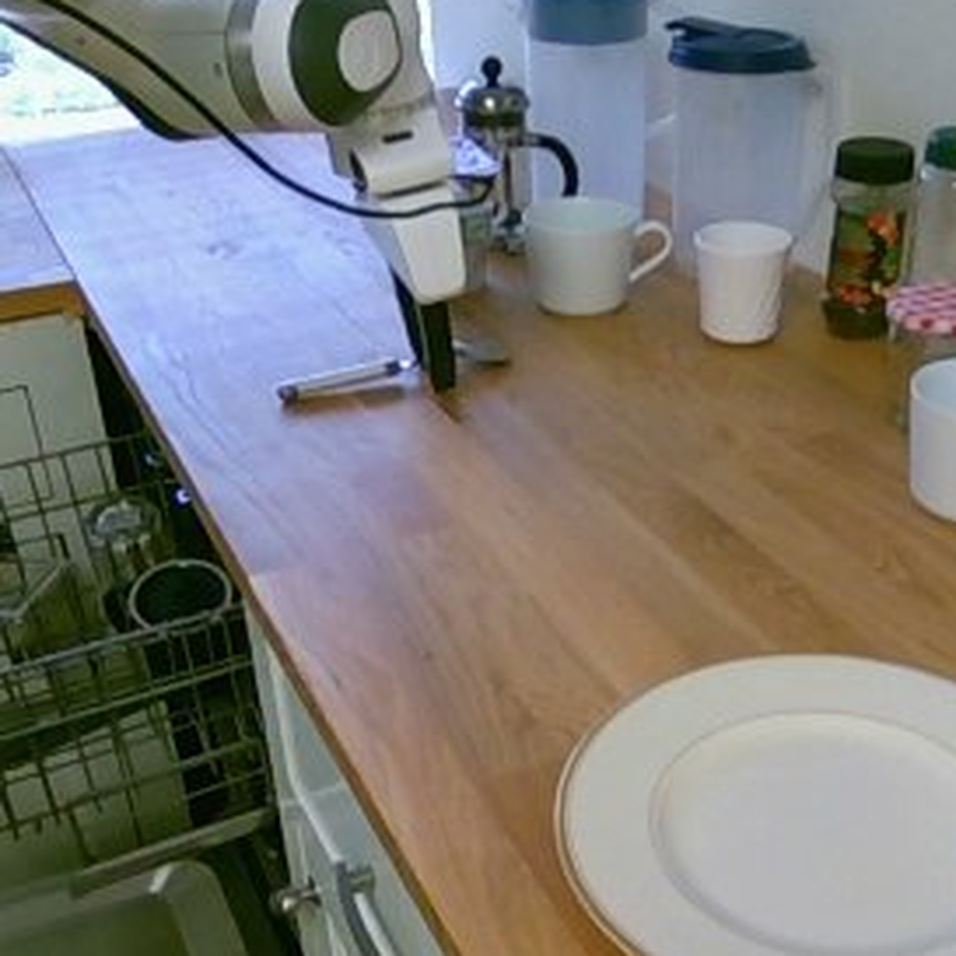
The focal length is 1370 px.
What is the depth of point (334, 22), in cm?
84.6
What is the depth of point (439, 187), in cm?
95.2
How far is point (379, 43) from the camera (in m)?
0.885
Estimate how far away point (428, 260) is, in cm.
95.5
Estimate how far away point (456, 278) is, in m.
0.967
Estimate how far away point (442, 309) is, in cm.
102.5
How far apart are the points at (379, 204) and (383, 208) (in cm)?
0.5
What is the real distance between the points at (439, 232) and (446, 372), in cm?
13.7
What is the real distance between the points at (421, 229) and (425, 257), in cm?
1.9
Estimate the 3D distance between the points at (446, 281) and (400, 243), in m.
0.042
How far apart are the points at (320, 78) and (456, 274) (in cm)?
16.6
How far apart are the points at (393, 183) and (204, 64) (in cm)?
14.0
